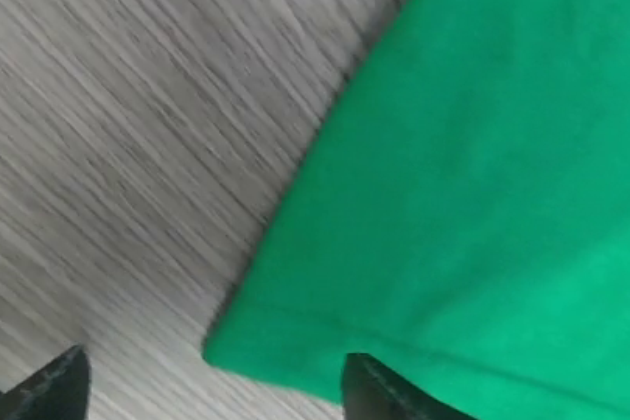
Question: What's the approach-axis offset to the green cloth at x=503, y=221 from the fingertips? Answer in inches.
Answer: 1.0 inches.

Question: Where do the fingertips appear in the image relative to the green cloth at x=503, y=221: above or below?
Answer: Below.

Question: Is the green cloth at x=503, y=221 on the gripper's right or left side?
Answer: Right.

